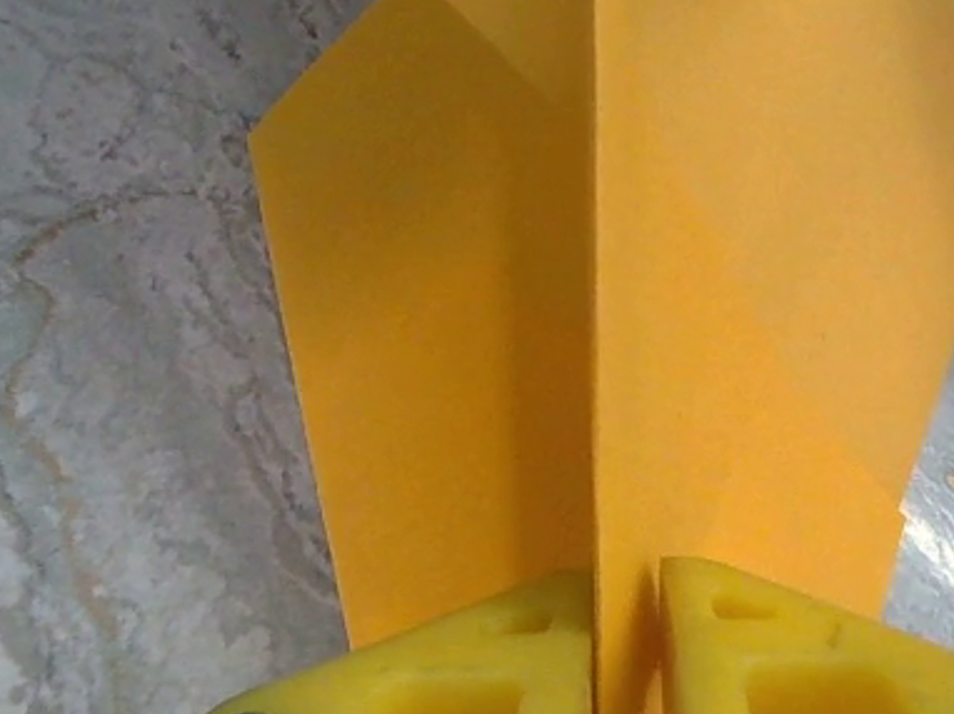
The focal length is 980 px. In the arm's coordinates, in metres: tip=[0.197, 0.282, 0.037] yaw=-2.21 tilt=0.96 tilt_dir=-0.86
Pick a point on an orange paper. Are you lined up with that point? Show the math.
Orange paper: at (663, 28)
Where the gripper would land if lowered straight down: (636, 612)
Gap right in the image: about -0.004 m
Gap up in the image: about 0.052 m
Image right, in the arm's axes = (cos(yaw), sin(yaw)) = (cos(-2.21), sin(-2.21)) = (-0.597, -0.803)
Image up, in the arm's axes = (-sin(yaw), cos(yaw)) = (0.803, -0.597)
Move = gap right * image right + gap up * image up = -0.004 * (-0.597, -0.803) + 0.052 * (0.803, -0.597) = (0.044, -0.028) m
New position = tip + move = (0.197, 0.282) + (0.044, -0.028) = (0.241, 0.254) m
Distance to move = sqrt(0.044^2 + (-0.028)^2) = 0.052 m
Lined up (within 0.02 m)? 0.052 >= 0.02, so no
